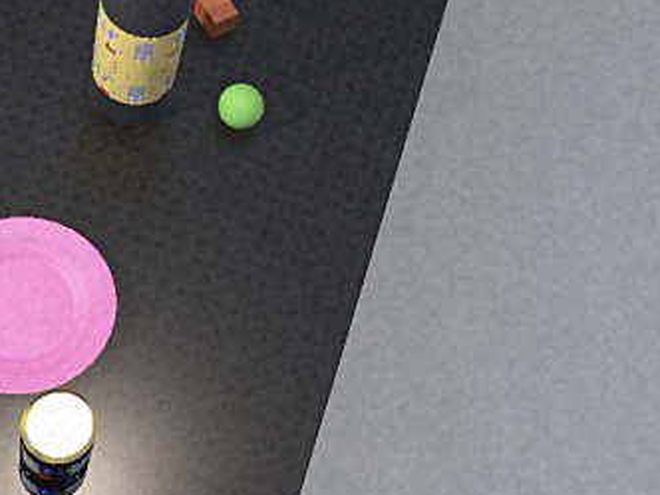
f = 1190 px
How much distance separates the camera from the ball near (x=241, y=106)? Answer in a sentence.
From the viewpoint of this photo, the ball near (x=241, y=106) is 109.7 cm away.
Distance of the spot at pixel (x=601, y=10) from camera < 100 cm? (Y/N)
N
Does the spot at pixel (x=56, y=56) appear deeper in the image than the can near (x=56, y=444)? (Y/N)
Y
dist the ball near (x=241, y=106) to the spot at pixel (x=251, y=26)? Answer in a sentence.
Measured in 3D, the distance from the ball near (x=241, y=106) to the spot at pixel (x=251, y=26) is 12.5 cm.
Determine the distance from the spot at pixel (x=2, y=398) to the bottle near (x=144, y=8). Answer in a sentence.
distance from the spot at pixel (x=2, y=398) to the bottle near (x=144, y=8) is roughly 33.8 cm
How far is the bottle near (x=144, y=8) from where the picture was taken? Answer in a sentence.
The distance between the lens and the bottle near (x=144, y=8) is 93.8 cm.
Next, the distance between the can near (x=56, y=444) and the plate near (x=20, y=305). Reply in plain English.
Straight-line distance, the can near (x=56, y=444) to the plate near (x=20, y=305): 20.2 cm.
